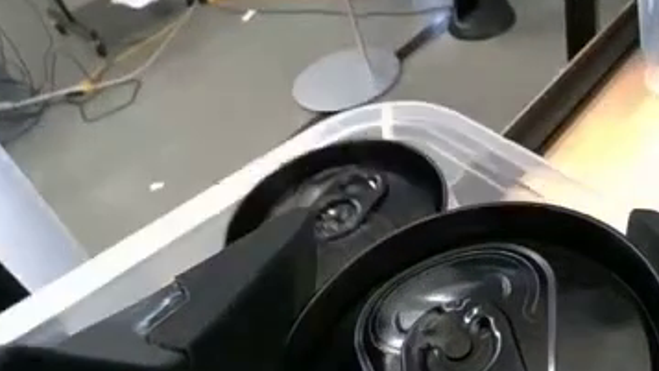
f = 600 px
Pixel 163,6 closer than 4 ft to the lens? (Y/N) N
At what distance from the camera does pixel 196,11 appear, in feet? approximately 9.8 ft
Determine the distance from pixel 347,59 to pixel 314,272. Answer in feet. approximately 7.0 ft
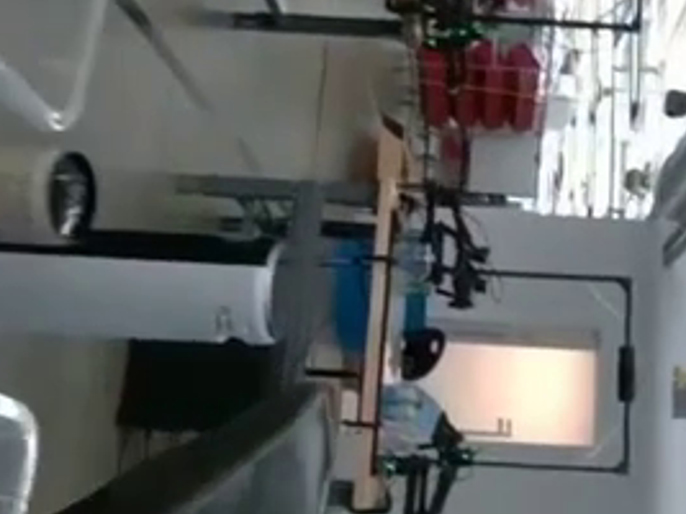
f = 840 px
Pixel 391,201 closer than 30 ft to the lens? (Y/N) Y
At what distance from the camera does pixel 502,158 appear, in feet? approximately 16.4 ft
Determine the distance from pixel 646,173 to pixel 391,201. Answer in feet. approximately 7.9 ft
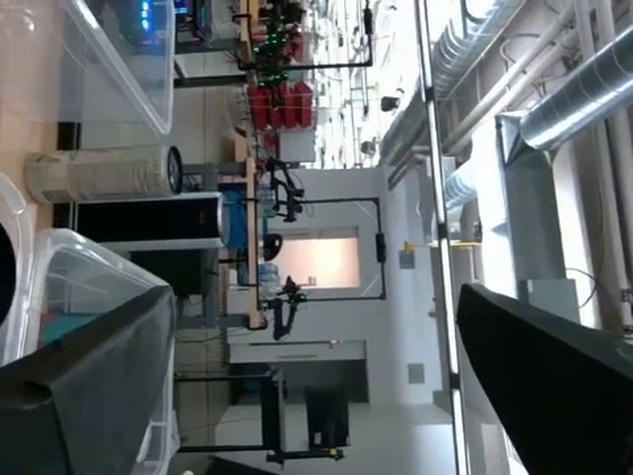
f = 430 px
Pixel 456,170 closer than 6 ft to the lens? (Y/N) N
At what distance from the camera does pixel 34,209 appear, in feet? approximately 1.4 ft
Determine the distance from pixel 264,188 to pixel 416,426. Answer in feet. approximately 10.7 ft
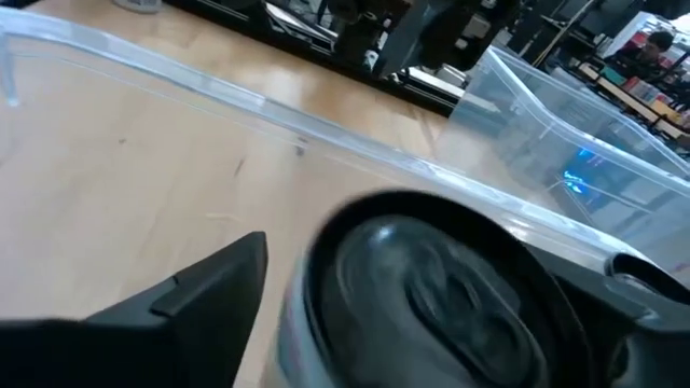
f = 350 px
Pixel 166,132 closer than 0.67 ft to the lens? (Y/N) N
At what distance from the camera does pixel 63,218 appear, in feet? approximately 0.7 ft
Determine the distance from pixel 209,215 to pixel 166,132. Answer in feet. approximately 0.3 ft
